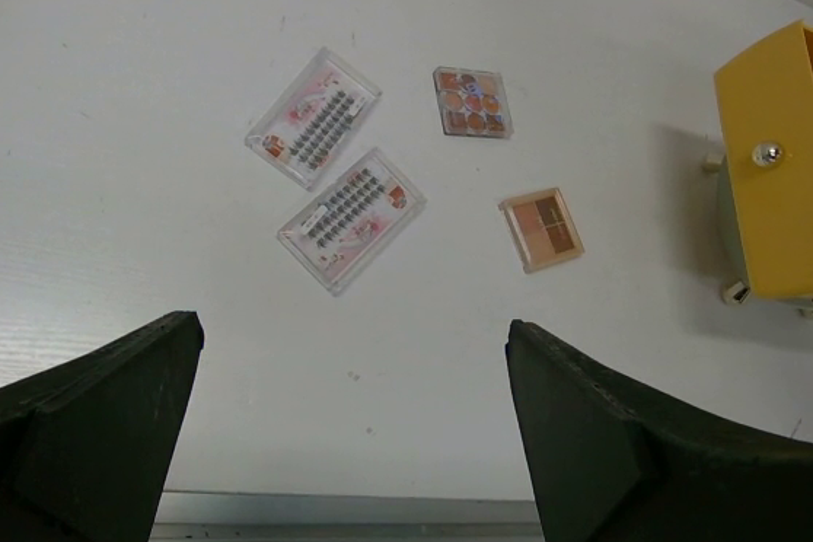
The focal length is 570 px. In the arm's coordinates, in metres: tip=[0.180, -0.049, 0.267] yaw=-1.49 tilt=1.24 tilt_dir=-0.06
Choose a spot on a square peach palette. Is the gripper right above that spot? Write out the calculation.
Square peach palette: at (545, 238)
Spot straight below the gripper: (214, 408)
Gap right in the picture ~ 0.278 m
Gap up in the picture ~ 0.162 m
Picture right, in the arm's axes = (cos(yaw), sin(yaw)) = (cos(-1.49), sin(-1.49)) = (0.081, -0.997)
Picture up, in the arm's axes = (-sin(yaw), cos(yaw)) = (0.997, 0.081)
Move = gap right * picture right + gap up * picture up = 0.278 * (0.081, -0.997) + 0.162 * (0.997, 0.081) = (0.184, -0.264) m
Goal = tip + move = (0.180, -0.049) + (0.184, -0.264) = (0.364, -0.313) m
Distance to move = sqrt(0.184**2 + (-0.264)**2) = 0.322 m
Lined up (within 0.02 m)? 0.322 >= 0.02, so no
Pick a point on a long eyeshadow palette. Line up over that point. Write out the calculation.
Long eyeshadow palette: at (367, 206)
Spot straight below the gripper: (214, 408)
Gap right in the picture ~ 0.105 m
Gap up in the picture ~ 0.163 m
Picture right, in the arm's axes = (cos(yaw), sin(yaw)) = (cos(-1.49), sin(-1.49)) = (0.081, -0.997)
Picture up, in the arm's axes = (-sin(yaw), cos(yaw)) = (0.997, 0.081)
Move = gap right * picture right + gap up * picture up = 0.105 * (0.081, -0.997) + 0.163 * (0.997, 0.081) = (0.171, -0.091) m
Goal = tip + move = (0.180, -0.049) + (0.171, -0.091) = (0.351, -0.140) m
Distance to move = sqrt(0.171**2 + (-0.091)**2) = 0.194 m
Lined up before moving (within 0.02 m)? 0.194 >= 0.02, so no
